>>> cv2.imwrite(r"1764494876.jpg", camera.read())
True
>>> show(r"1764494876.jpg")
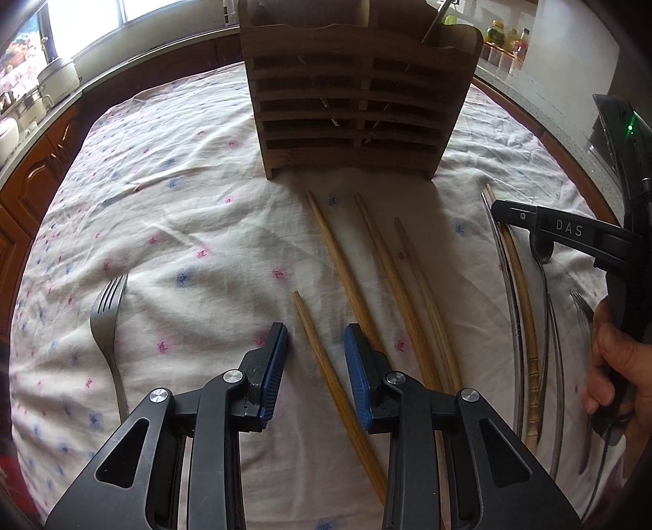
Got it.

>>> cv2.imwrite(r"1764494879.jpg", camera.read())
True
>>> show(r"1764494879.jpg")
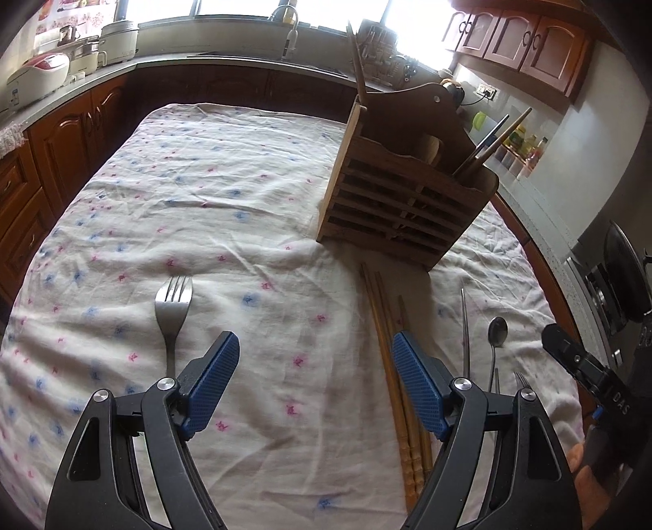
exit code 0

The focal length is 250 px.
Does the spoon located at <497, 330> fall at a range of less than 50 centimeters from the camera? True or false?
True.
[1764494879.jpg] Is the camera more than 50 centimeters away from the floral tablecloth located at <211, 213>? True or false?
False.
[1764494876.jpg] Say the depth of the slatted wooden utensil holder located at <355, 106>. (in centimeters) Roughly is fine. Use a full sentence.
From where the picture was taken, the slatted wooden utensil holder located at <355, 106> is about 14 centimeters away.
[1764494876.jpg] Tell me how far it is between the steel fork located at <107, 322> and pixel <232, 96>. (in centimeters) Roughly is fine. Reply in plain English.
Straight-line distance, the steel fork located at <107, 322> to pixel <232, 96>: 31 centimeters.
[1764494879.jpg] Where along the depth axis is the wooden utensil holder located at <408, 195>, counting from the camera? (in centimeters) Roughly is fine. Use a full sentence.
The z-distance from the camera to the wooden utensil holder located at <408, 195> is 20 centimeters.
